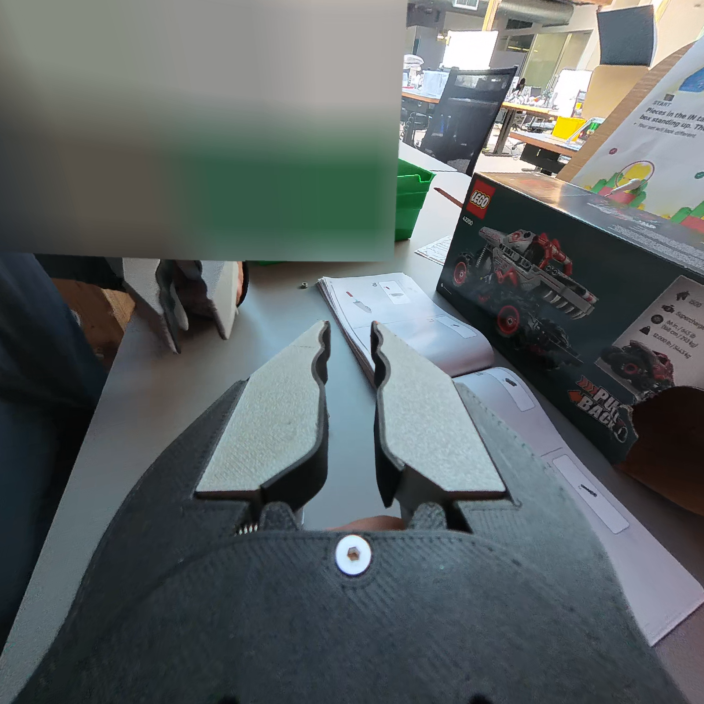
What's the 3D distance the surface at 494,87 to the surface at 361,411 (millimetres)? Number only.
1696
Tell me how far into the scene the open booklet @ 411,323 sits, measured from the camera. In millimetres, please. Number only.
330
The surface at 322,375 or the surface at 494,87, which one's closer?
surface at 322,375
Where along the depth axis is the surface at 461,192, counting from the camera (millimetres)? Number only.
750
